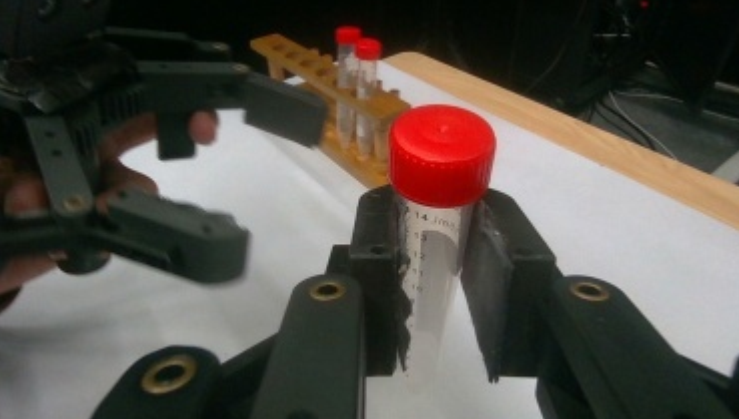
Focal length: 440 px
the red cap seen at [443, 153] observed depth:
7.2 cm
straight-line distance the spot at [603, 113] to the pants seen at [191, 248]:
no pants in view
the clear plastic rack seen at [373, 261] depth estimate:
no clear plastic rack visible
